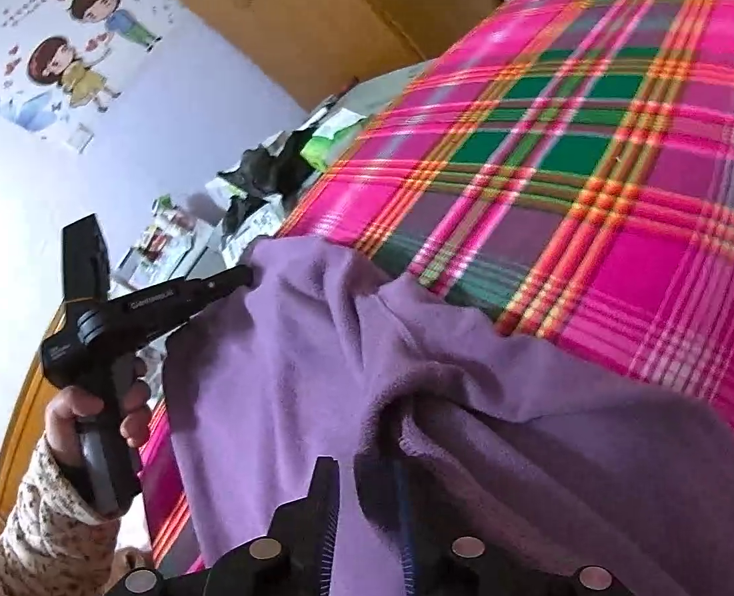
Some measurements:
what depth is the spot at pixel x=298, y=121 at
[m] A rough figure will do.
It's about 1.62 metres away.
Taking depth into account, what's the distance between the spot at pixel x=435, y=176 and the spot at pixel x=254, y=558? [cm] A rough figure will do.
~26 centimetres
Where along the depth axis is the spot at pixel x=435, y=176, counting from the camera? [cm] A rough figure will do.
Depth: 27 centimetres.
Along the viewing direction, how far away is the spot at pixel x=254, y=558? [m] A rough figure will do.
Roughly 0.07 metres.
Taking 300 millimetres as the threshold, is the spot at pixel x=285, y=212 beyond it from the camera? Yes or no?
Yes
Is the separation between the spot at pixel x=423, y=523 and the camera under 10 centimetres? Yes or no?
Yes
